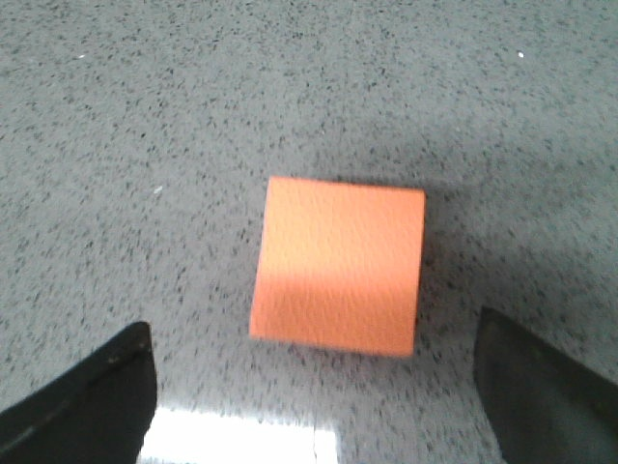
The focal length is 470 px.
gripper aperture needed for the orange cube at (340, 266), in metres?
0.060 metres

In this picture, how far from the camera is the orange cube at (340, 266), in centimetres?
17.9 centimetres

